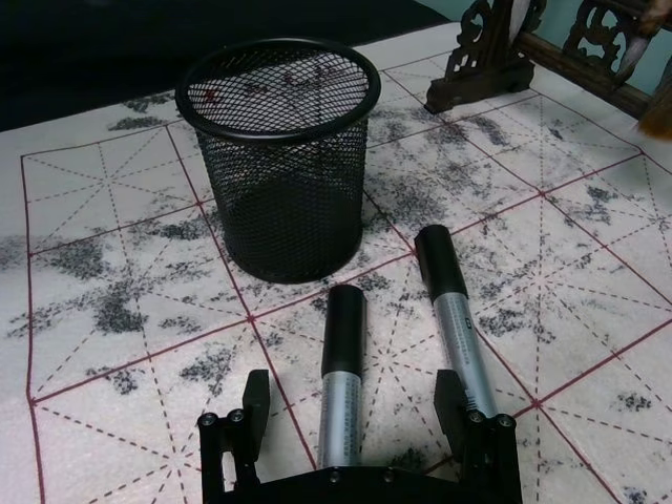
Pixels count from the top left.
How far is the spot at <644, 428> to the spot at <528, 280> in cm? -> It comes to 8.2 cm.
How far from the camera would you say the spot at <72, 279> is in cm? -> Somewhere near 22.6 cm.
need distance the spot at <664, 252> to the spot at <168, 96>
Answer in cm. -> I'd say 37.5 cm.
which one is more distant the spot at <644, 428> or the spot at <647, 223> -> The spot at <647, 223>, by depth.
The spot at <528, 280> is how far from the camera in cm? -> Roughly 22.5 cm.
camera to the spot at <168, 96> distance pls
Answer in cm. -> It's 35.0 cm away.
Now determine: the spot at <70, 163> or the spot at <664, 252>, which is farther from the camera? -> The spot at <70, 163> is deeper.
